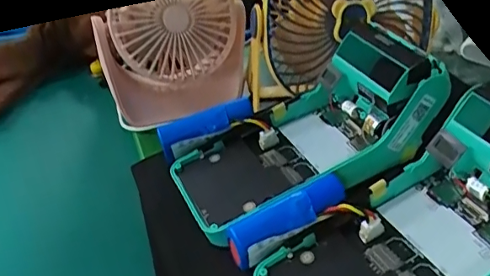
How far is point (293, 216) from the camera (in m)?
0.262
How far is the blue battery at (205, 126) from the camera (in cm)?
34.0
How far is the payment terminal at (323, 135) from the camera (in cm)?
31.8
